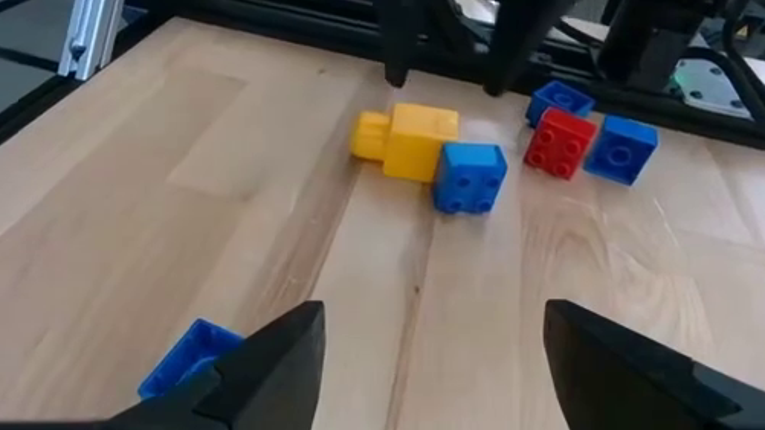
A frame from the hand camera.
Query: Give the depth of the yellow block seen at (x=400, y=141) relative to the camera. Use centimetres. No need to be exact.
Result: 26 centimetres
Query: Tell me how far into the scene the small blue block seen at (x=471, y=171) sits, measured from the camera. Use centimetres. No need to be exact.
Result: 25 centimetres
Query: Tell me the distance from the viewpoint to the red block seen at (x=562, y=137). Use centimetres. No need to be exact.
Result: 29 centimetres
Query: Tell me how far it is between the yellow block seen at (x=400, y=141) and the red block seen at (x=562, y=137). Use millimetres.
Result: 100 millimetres
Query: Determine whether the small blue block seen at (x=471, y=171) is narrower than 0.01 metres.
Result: no
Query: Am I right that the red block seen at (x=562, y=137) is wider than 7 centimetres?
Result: no
